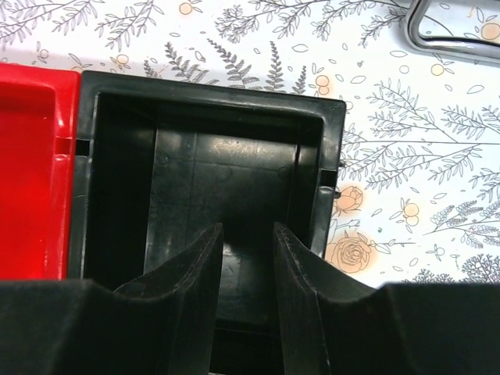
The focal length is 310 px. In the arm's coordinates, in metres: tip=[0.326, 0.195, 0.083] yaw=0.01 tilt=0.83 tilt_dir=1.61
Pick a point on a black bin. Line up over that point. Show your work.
Black bin: pixel (195, 165)
Spot straight below the gripper: (252, 213)
Gap right in the picture ≈ -0.040 m
Gap up in the picture ≈ 0.034 m
Picture right, in the arm's axes = (cos(yaw), sin(yaw)) = (cos(0.01), sin(0.01)) = (1.000, 0.010)
Picture up, in the arm's axes = (-sin(yaw), cos(yaw)) = (-0.010, 1.000)
Move = gap right × picture right + gap up × picture up = -0.040 × (1.000, 0.010) + 0.034 × (-0.010, 1.000) = (-0.040, 0.034) m
Target = tip + move = (0.326, 0.195) + (-0.040, 0.034) = (0.286, 0.229) m
Length of the move = √((-0.040)² + 0.034²) = 0.052 m
Lined up before the move (within 0.02 m)? 0.052 ≥ 0.02, so no
